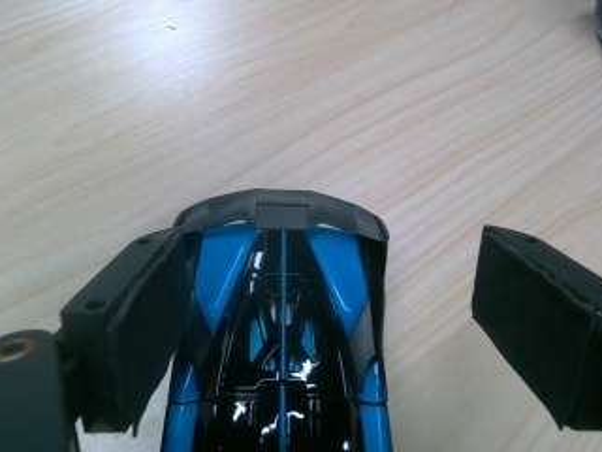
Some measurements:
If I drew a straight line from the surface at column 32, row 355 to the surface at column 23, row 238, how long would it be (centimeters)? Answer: About 11.4 cm.
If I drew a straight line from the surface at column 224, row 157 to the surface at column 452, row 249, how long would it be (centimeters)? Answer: About 10.6 cm.
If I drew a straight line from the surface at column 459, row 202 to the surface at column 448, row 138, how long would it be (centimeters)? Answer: About 3.7 cm.
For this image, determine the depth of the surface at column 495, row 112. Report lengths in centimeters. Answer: About 21.6 cm.
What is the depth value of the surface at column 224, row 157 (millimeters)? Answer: About 181 mm.
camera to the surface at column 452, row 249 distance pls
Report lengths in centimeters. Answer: About 17.3 cm.
